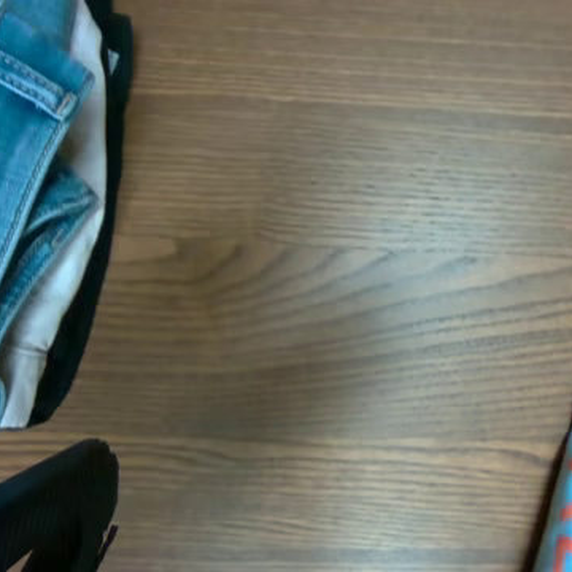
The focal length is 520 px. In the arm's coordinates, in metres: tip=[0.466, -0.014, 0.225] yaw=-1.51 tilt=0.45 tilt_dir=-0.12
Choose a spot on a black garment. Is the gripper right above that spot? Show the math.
Black garment: pixel (67, 348)
Where the gripper would land: (331, 335)
Error right in the image: about -0.151 m
Error up in the image: about -0.006 m
Image right, in the arm's axes = (cos(yaw), sin(yaw)) = (cos(-1.51), sin(-1.51)) = (0.061, -0.998)
Image up, in the arm's axes = (-sin(yaw), cos(yaw)) = (0.998, 0.061)
Move = error right * image right + error up * image up = -0.151 * (0.061, -0.998) + (-0.006) * (0.998, 0.061) = (-0.015, 0.150) m
Goal = tip + move = (0.466, -0.014) + (-0.015, 0.150) = (0.451, 0.136) m
Distance to move = sqrt((-0.015)^2 + 0.150^2) = 0.151 m
Lined up (within 0.02 m)? 0.151 >= 0.02, so no
